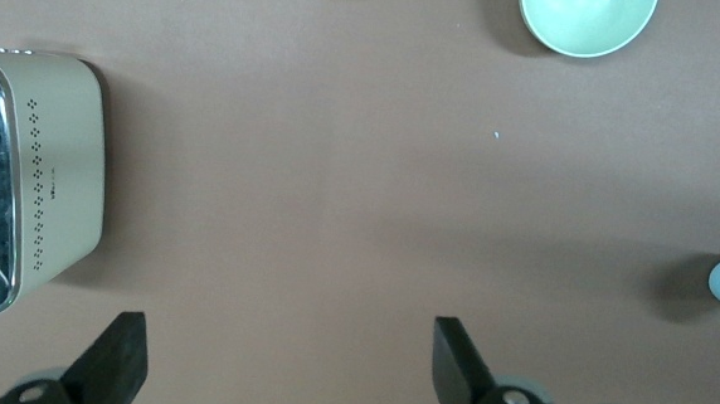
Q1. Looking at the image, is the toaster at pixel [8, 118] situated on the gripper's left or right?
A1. left

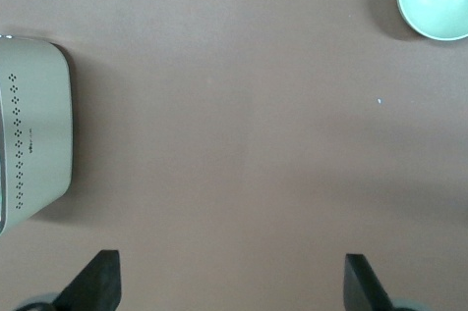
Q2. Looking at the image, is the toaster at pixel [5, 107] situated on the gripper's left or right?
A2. left

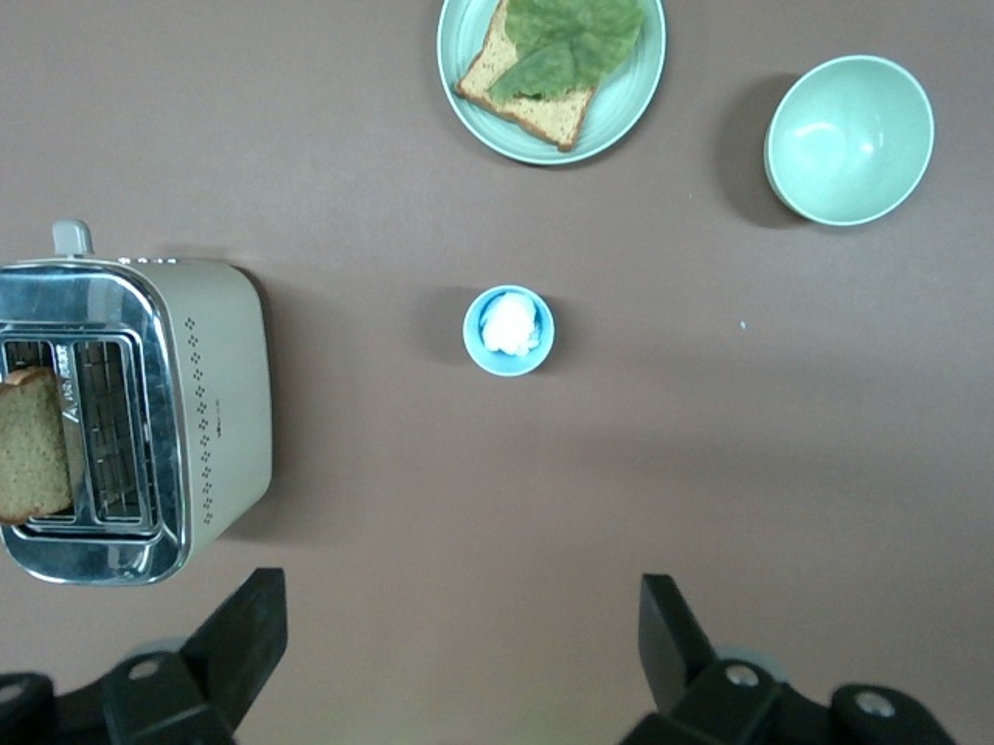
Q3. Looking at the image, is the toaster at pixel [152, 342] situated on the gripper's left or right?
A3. left

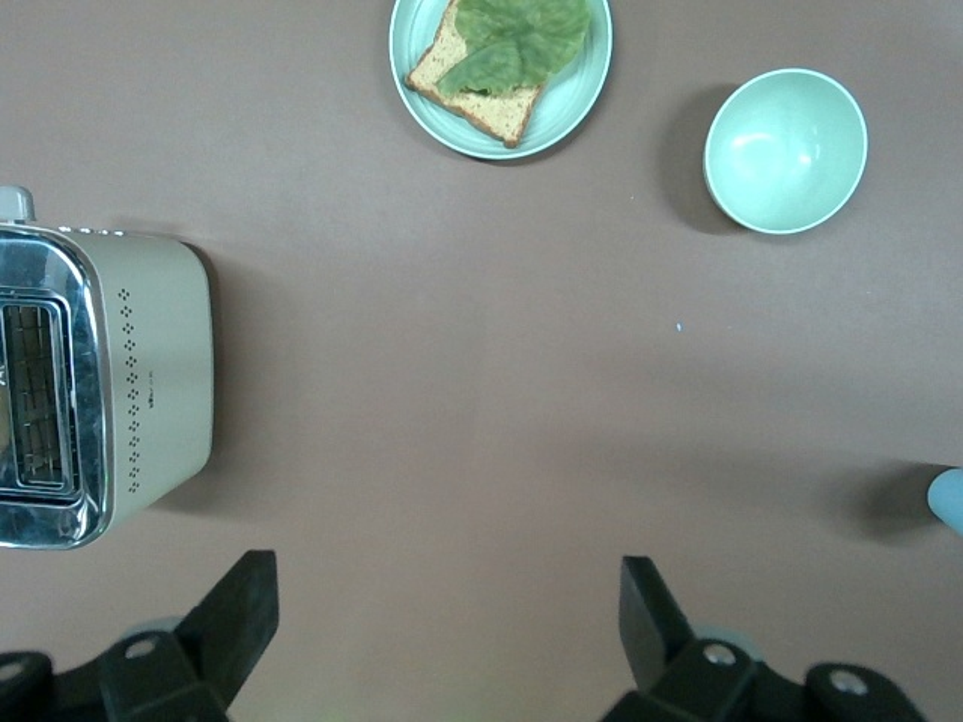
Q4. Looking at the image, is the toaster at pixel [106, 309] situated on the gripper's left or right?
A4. left

